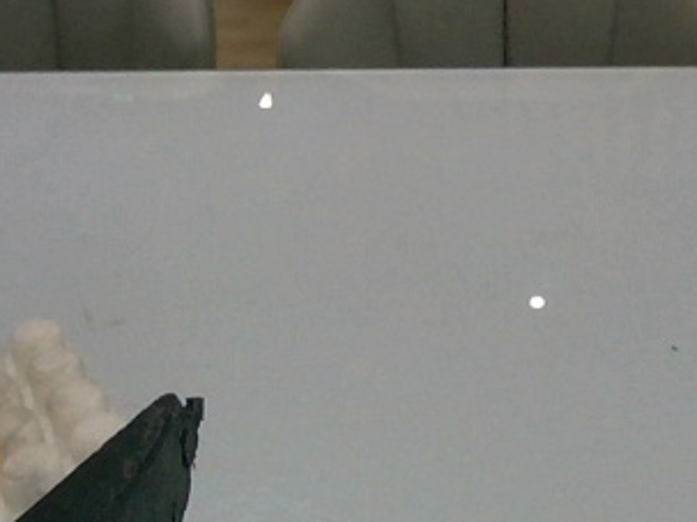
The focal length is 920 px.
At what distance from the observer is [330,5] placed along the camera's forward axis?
37.03 inches

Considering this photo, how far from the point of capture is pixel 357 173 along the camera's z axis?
71.8cm

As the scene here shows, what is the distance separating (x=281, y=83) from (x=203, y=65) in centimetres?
15.2

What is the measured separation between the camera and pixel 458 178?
0.702 m

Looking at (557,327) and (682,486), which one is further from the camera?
(557,327)

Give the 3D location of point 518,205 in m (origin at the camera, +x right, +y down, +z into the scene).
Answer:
(0.124, -0.040, 0.659)

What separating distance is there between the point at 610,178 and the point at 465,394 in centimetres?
27.0

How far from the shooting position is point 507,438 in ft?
1.530

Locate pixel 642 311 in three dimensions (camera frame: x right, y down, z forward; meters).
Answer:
(0.178, 0.031, 0.542)

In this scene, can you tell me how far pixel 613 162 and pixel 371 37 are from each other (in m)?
0.366

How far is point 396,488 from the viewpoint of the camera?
44.4 centimetres

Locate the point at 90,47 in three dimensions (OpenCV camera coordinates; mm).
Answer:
(-293, -246, 1075)

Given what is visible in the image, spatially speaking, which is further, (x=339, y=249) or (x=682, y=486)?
(x=339, y=249)

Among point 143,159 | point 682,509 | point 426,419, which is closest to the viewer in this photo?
point 682,509

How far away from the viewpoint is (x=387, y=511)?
17.07 inches

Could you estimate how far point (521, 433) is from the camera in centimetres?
46.7

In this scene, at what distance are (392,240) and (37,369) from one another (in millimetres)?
243

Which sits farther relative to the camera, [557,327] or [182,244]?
[182,244]

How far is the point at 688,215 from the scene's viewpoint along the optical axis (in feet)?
2.071

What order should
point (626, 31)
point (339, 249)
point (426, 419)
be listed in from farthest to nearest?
point (626, 31)
point (339, 249)
point (426, 419)

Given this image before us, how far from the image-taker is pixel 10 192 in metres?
0.731

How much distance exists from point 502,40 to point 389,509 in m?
0.666

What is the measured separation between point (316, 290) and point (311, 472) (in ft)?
0.513
